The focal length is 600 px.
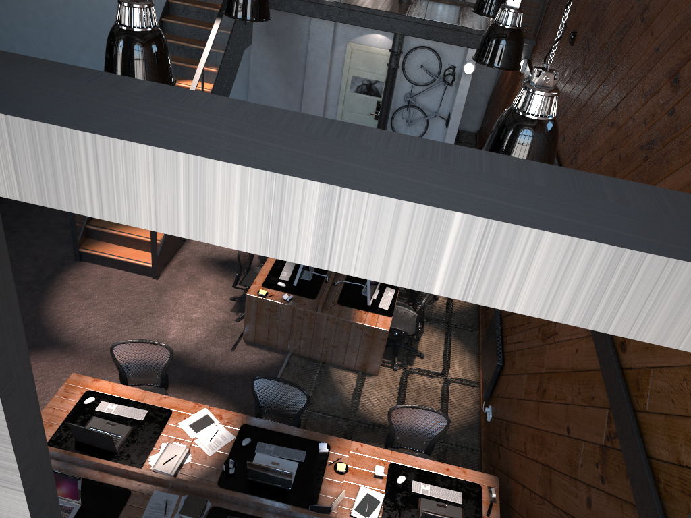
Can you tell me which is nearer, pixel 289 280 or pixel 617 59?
pixel 617 59

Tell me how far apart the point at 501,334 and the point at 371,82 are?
6441mm

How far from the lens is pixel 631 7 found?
4995 millimetres

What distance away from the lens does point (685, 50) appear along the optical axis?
3.73 meters

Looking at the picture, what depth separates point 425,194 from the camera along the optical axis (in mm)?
355

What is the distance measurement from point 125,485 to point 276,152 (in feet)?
16.9

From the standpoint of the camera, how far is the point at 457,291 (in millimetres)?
371

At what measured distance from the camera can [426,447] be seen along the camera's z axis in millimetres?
5823

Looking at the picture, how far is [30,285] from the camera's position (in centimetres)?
776

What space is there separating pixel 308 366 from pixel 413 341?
153cm

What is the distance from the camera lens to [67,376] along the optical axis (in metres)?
6.62

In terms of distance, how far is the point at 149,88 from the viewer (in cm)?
43

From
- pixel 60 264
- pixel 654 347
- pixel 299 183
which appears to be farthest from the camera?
pixel 60 264

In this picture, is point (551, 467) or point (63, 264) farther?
point (63, 264)

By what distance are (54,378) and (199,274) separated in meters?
2.46

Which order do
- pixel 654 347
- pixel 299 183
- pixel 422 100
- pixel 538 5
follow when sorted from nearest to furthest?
pixel 299 183 → pixel 654 347 → pixel 538 5 → pixel 422 100

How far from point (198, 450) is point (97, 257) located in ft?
13.4

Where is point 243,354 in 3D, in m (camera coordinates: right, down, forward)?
(-1.24, 1.16, 7.29)

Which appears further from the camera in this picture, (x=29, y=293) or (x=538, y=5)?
(x=538, y=5)

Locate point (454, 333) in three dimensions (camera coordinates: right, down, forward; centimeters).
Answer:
(150, 102, 822)

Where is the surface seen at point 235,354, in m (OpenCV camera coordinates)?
(-1.33, 1.16, 7.27)

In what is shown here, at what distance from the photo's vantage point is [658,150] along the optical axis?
12.5 feet

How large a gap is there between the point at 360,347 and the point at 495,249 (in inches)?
271
